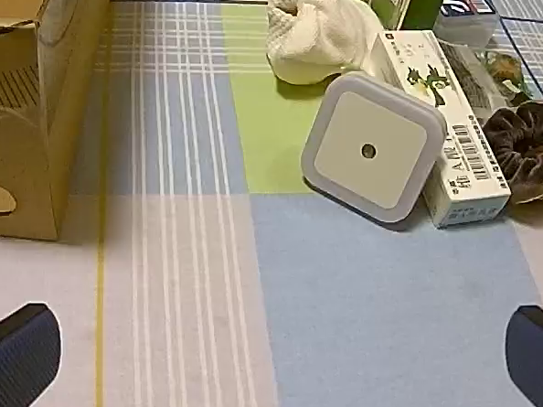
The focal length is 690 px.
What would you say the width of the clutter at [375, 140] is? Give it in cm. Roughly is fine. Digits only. 6
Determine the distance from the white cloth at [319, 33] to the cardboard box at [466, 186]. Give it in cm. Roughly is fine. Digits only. 12
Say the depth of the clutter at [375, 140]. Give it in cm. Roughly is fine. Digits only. 34
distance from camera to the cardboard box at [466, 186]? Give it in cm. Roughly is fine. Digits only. 35
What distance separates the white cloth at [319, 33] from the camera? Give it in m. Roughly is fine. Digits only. 0.40
